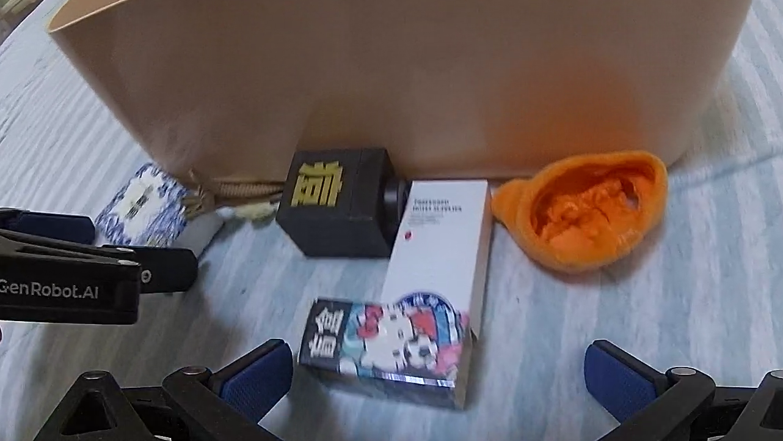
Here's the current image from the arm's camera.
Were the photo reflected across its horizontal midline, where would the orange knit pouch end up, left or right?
right
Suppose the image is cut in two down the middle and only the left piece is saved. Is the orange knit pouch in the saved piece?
no
